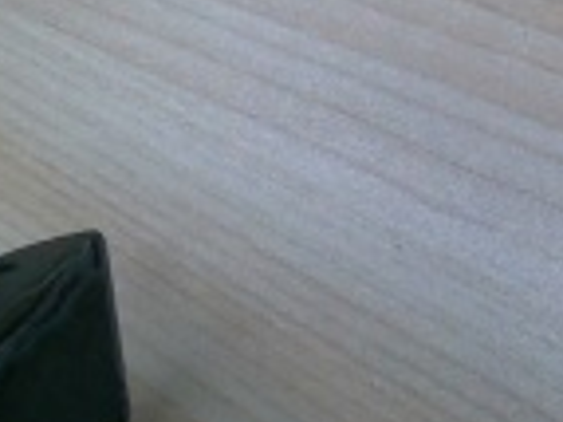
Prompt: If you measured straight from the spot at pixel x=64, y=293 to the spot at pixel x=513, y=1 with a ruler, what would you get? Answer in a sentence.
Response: The spot at pixel x=64, y=293 and the spot at pixel x=513, y=1 sit about 7.4 centimeters from each other.

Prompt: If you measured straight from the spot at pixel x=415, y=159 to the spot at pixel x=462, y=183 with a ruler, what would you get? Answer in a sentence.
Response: The spot at pixel x=415, y=159 and the spot at pixel x=462, y=183 sit about 0.7 centimeters from each other.

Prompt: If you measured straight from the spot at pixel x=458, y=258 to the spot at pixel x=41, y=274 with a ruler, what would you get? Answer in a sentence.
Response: The spot at pixel x=458, y=258 and the spot at pixel x=41, y=274 sit about 4.8 centimeters from each other.

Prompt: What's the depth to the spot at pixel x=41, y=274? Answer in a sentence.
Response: The distance from the camera to the spot at pixel x=41, y=274 is 7.7 centimeters.

